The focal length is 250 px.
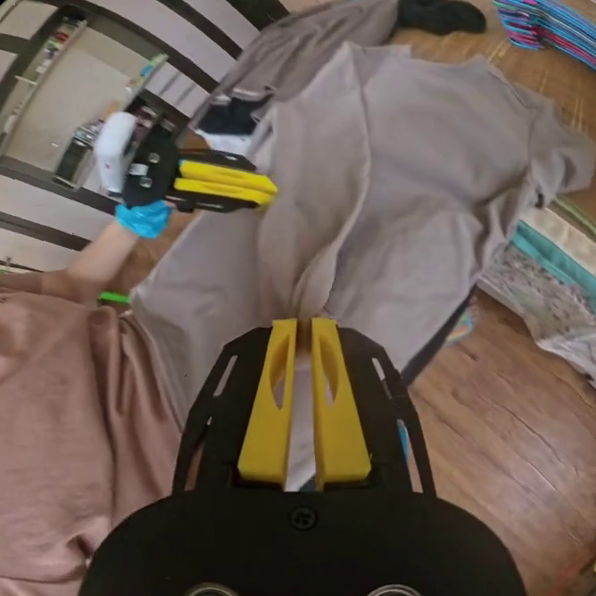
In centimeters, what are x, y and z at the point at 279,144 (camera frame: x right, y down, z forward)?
(-3.7, -30.1, 44.2)

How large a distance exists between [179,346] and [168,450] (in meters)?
0.160

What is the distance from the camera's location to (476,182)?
0.890 feet

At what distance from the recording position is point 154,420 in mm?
283

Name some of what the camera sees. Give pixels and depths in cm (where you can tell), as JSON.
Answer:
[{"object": "shirt", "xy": [409, 159], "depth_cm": 33.0}, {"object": "wooden floor", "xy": [524, 445]}, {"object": "blue glove", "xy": [142, 218]}]

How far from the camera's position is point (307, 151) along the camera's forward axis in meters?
0.421

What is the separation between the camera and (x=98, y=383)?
297 mm

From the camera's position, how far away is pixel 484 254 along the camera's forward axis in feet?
0.838

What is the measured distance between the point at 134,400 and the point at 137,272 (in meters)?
2.791

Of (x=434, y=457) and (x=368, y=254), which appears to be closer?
(x=368, y=254)

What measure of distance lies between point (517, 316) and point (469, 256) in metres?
0.751

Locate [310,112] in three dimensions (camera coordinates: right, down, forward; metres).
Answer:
(0.024, -0.385, 0.444)

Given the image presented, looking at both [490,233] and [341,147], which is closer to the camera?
[490,233]

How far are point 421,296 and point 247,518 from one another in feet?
0.900

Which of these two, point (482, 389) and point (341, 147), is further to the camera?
point (482, 389)

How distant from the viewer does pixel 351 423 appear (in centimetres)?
6.8

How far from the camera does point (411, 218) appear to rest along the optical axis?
0.303 metres

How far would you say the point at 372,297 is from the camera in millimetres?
274
